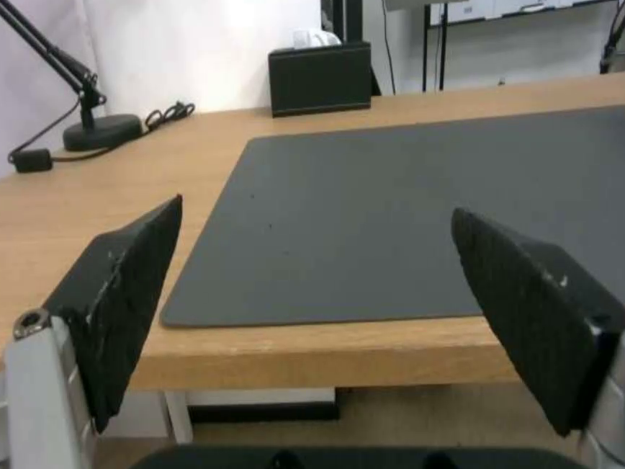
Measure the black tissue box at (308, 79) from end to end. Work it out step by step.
Physical span ≈ 19.9 cm
Opposite edges: (270, 83), (370, 74)
Span in the image = √((370 − 270)² + (83 − 74)²) = 100 px
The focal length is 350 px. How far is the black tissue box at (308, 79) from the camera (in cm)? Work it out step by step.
Distance = focal length × physical span ÷ span in the image = 350 × 19.9 ÷ 100 = 69.6 cm
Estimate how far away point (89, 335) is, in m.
0.077
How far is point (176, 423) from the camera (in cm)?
106.8
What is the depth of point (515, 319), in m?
0.095
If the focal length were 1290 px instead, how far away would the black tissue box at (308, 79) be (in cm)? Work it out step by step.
Distance = focal length × physical span ÷ span in the image = 1290 × 19.9 ÷ 100 = 256.7 cm
